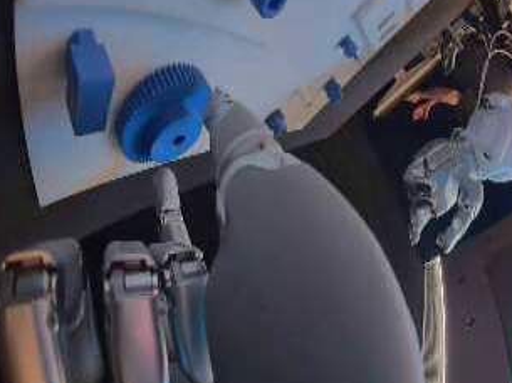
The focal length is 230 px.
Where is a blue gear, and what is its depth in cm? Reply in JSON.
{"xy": [158, 120], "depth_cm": 11.0}
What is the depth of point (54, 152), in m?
0.099
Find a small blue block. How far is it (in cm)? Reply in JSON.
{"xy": [89, 69], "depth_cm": 5.8}
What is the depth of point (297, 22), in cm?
12.5
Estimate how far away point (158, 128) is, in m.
0.111
